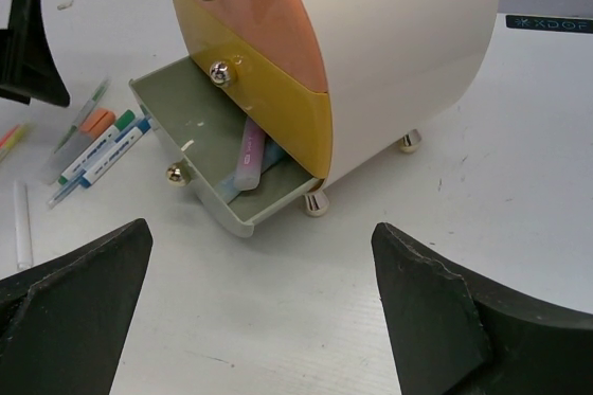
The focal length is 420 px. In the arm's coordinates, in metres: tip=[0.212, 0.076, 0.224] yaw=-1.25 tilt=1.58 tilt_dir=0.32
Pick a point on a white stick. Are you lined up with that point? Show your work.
White stick: pixel (24, 244)
Going straight down, the gripper lands at: (301, 387)
Offset right in the picture ≈ -0.276 m
Offset up in the picture ≈ 0.138 m
Picture right, in the arm's axes = (cos(yaw), sin(yaw)) = (cos(-1.25), sin(-1.25)) = (0.315, -0.949)
Picture up, in the arm's axes = (-sin(yaw), cos(yaw)) = (0.949, 0.315)
Move = offset right × picture right + offset up × picture up = -0.276 × (0.315, -0.949) + 0.138 × (0.949, 0.315) = (0.044, 0.305) m
New position = tip + move = (0.212, 0.076) + (0.044, 0.305) = (0.256, 0.381) m
Distance to move = √(0.044² + 0.305²) = 0.308 m
Lined up (within 0.02 m)? 0.308 ≥ 0.02, so no
